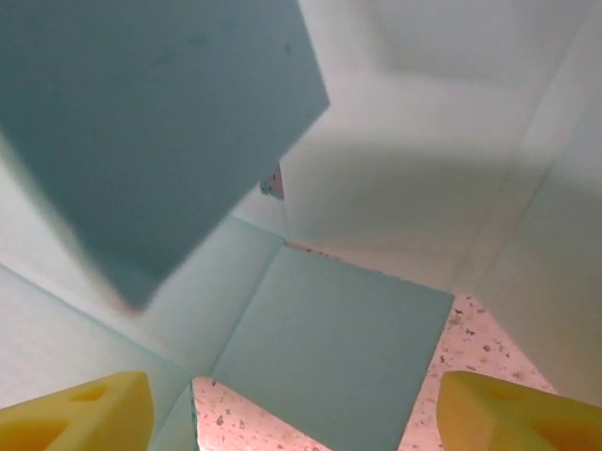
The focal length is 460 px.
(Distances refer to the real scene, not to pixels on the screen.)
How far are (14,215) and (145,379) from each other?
0.072 m

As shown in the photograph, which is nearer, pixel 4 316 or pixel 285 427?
pixel 4 316

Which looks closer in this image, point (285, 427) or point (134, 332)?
point (134, 332)

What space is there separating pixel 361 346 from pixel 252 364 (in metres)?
0.026

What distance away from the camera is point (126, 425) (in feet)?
0.266

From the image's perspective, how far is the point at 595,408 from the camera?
0.073 metres

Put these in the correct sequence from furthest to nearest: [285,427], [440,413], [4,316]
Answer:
[285,427] → [4,316] → [440,413]

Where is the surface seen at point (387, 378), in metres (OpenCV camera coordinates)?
(0.019, 0.033, 0.099)

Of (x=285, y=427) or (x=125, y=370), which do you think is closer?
(x=125, y=370)

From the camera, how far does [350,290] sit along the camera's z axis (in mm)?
109

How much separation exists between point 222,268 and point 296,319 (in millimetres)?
25

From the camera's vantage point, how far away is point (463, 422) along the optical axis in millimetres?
83

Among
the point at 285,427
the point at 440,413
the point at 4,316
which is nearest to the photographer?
the point at 440,413

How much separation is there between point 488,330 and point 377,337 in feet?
0.266

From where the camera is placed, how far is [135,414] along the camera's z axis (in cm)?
8.6

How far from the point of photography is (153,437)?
10.0 cm

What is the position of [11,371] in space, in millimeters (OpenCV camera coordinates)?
(-72, 36, 111)

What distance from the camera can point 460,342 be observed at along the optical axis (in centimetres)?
16.7

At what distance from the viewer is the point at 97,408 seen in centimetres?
7.4

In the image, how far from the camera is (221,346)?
112mm

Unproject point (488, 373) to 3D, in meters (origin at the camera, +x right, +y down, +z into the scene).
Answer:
(0.067, 0.053, 0.165)

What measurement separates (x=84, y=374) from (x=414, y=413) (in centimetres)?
11.7
